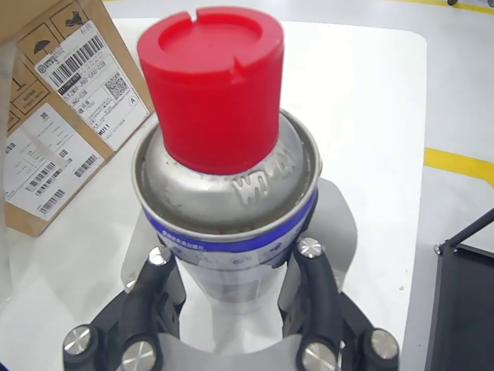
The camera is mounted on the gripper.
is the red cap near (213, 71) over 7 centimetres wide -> No
